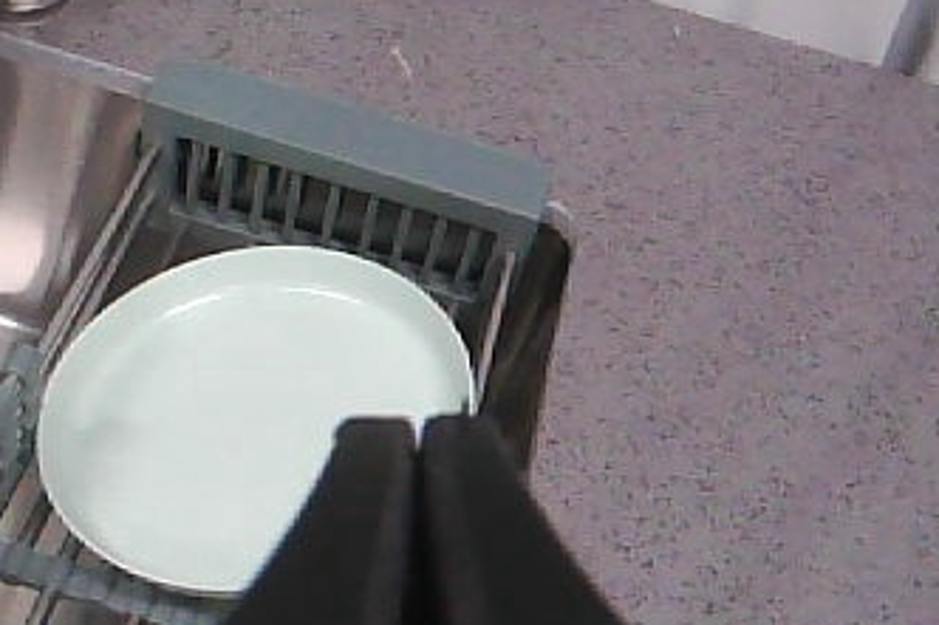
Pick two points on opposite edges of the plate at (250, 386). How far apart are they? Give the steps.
True span: about 17.7 cm
Opposite edges: (71, 531), (393, 272)
Span in pixels = sqrt((393 - 71)^2 + (531 - 272)^2) = 413 px
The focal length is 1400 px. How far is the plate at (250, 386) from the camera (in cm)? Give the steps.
Distance = focal length * true span / span in pixels = 1400 * 17.7 / 413 = 60.0 cm
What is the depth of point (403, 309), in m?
0.632
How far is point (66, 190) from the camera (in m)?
0.716
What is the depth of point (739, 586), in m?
0.525
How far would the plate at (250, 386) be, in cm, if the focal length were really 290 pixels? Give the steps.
Distance = focal length * true span / span in pixels = 290 * 17.7 / 413 = 12.4 cm
